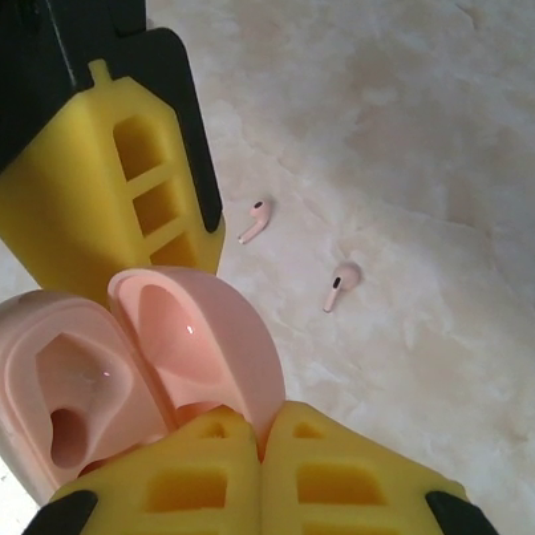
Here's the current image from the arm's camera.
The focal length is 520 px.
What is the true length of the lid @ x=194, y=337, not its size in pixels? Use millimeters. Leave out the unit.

31

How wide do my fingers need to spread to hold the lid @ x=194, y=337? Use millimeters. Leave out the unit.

20

